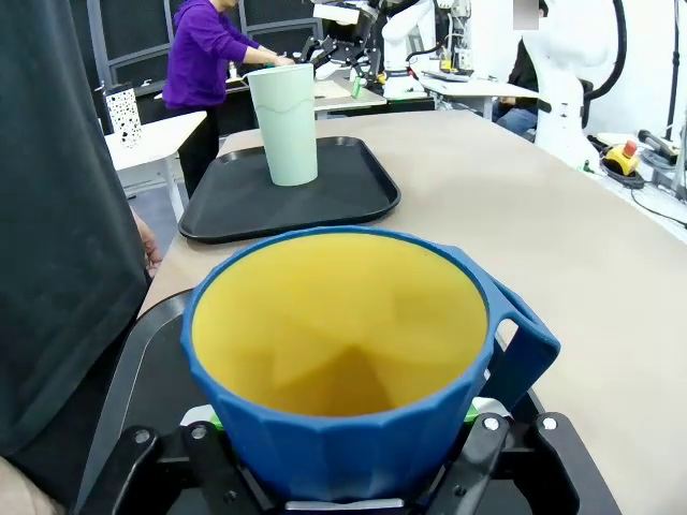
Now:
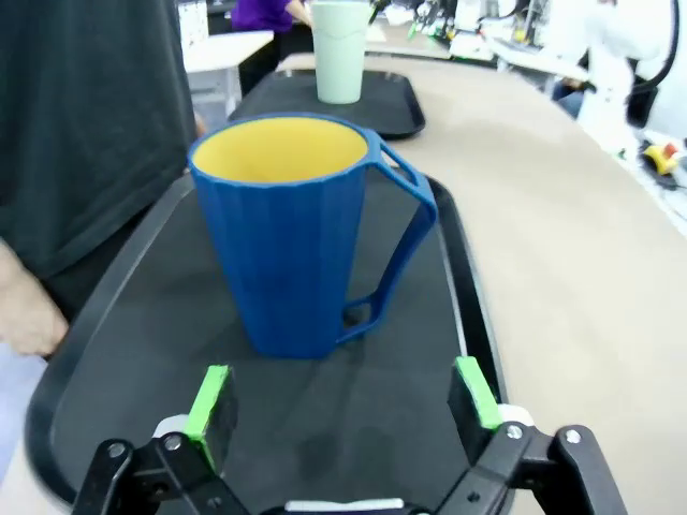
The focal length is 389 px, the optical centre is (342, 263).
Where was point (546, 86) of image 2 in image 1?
[485, 110]
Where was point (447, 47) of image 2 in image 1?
[380, 92]
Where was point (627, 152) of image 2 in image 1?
[591, 163]
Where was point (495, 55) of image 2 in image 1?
[429, 90]
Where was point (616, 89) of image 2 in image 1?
[571, 103]
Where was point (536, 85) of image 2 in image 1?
[475, 112]
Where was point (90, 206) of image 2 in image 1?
[38, 367]
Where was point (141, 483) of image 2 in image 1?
on the gripper
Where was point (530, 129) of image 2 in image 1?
[505, 171]
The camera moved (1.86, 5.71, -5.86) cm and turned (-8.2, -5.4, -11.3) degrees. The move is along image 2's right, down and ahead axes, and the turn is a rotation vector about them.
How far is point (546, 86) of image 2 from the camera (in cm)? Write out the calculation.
Match in image 1: (485, 110)
Lens distortion: too large to triangulate
Estimated depth ≈ 169.3 cm
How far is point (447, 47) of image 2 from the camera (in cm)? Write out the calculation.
Match in image 1: (380, 92)
Lens distortion: too large to triangulate
Estimated depth ≈ 169.8 cm
